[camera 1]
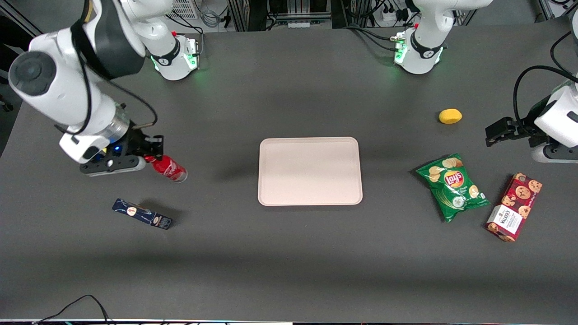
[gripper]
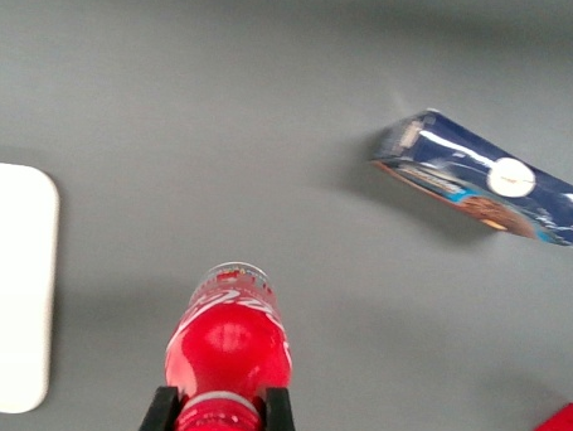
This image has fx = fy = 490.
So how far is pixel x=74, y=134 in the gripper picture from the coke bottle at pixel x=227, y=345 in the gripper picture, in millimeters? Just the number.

389

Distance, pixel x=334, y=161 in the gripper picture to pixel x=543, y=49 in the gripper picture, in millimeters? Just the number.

233

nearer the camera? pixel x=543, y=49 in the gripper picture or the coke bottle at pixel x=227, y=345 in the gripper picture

coke bottle at pixel x=227, y=345 in the gripper picture

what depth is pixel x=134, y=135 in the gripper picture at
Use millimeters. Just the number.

488

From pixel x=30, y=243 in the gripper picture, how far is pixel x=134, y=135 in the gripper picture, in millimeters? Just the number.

157

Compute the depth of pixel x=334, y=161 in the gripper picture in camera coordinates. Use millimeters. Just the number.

504

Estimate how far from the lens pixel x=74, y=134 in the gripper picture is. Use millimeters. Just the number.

484

